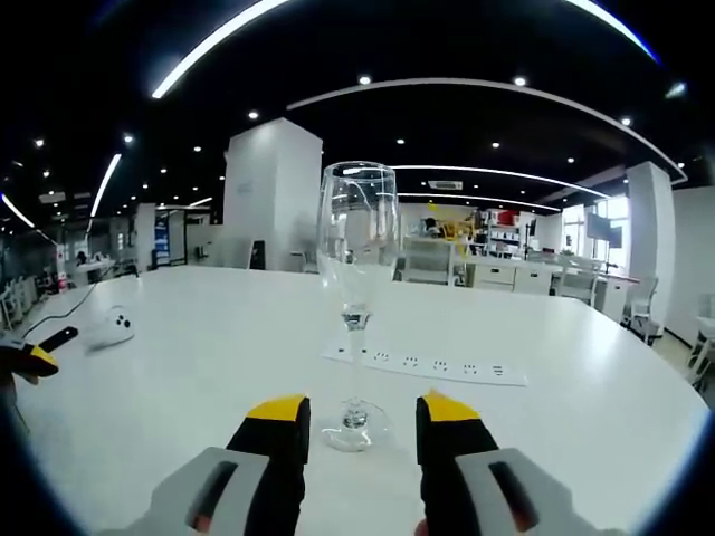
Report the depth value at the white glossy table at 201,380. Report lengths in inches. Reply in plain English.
The white glossy table at 201,380 appears at a camera distance of 9.9 in.
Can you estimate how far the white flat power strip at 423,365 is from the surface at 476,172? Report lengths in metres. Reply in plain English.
The white flat power strip at 423,365 lies at a distance from the surface at 476,172 of about 5.518 m.
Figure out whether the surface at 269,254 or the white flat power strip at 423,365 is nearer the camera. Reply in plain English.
The nearer to the camera, of the white flat power strip at 423,365 and the surface at 269,254, is the white flat power strip at 423,365.
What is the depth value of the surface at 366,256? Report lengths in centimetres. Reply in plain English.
The surface at 366,256 lies at roughly 15.1 cm from the camera.
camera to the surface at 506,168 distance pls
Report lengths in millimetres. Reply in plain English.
Seen from the camera, the surface at 506,168 lies at a depth of 3716 mm.
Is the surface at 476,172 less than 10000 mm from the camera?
yes
